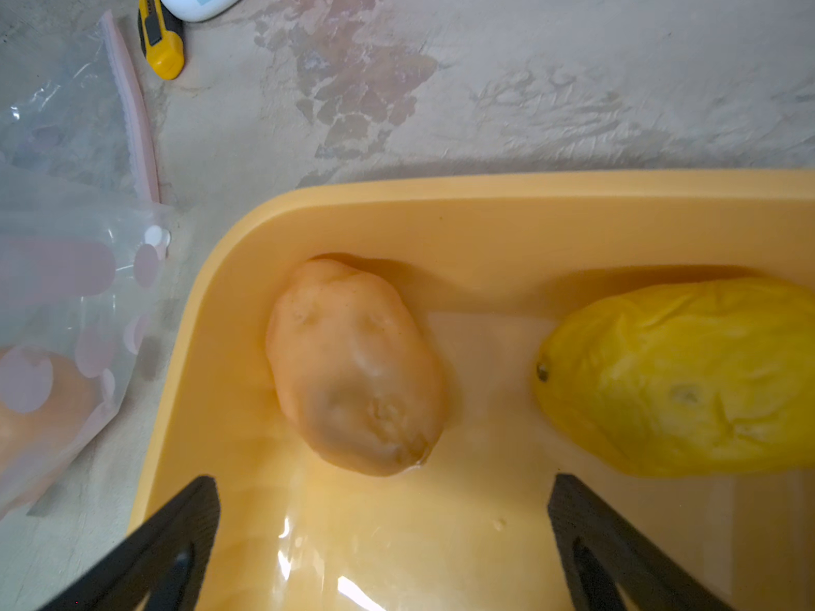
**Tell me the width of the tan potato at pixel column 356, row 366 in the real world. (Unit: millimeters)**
63 millimeters

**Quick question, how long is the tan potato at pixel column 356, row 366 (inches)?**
3.6 inches

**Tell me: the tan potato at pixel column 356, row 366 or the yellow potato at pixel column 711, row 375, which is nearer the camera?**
the yellow potato

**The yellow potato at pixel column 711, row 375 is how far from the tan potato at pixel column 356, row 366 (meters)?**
0.108 meters

